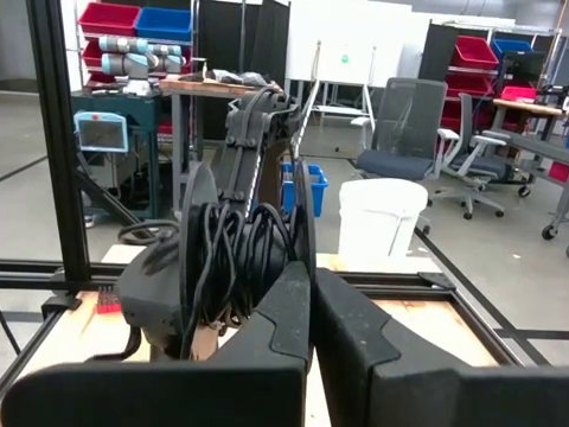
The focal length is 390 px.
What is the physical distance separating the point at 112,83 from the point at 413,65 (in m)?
3.69

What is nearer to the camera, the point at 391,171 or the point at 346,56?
the point at 391,171

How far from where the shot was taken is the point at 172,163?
95.86 inches

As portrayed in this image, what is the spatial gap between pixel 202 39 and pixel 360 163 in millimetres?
2005

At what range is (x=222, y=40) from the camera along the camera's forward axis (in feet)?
11.83

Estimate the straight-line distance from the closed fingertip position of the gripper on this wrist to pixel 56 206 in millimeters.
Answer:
654

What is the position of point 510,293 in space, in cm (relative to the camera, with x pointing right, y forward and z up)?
(133.1, 227.8, -47.2)

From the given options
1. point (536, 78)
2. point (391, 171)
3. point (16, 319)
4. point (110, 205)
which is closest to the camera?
point (110, 205)

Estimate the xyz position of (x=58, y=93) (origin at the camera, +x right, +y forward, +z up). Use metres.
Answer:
(-0.342, 0.567, 0.182)

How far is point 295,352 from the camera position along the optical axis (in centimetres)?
6.0

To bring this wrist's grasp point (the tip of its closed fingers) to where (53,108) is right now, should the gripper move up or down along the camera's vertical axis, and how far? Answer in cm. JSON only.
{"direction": "up", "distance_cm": 17.9}

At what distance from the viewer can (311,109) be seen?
4.72 metres

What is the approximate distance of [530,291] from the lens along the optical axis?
2313 millimetres

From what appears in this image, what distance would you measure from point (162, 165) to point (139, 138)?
31.9 cm

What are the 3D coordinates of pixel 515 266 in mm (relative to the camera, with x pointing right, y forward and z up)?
(1552, 2604, -355)

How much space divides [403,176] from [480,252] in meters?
0.80

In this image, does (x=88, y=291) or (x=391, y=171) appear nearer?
(x=88, y=291)

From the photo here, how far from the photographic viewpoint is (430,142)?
2.81 metres

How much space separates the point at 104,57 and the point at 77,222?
6.396 ft

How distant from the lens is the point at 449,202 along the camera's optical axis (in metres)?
3.70

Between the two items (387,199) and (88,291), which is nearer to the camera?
(88,291)

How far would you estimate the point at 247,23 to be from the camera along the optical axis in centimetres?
357.8

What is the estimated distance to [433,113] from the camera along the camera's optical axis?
2.80 meters

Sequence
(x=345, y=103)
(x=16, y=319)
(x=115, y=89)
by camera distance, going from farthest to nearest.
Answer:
(x=345, y=103) → (x=115, y=89) → (x=16, y=319)

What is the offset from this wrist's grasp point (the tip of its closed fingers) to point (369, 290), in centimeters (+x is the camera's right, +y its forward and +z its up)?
(16.1, 65.9, -13.3)

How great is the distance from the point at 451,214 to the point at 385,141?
94.7cm

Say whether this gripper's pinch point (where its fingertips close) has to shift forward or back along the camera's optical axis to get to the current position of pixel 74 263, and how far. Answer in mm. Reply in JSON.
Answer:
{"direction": "forward", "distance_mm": 567}
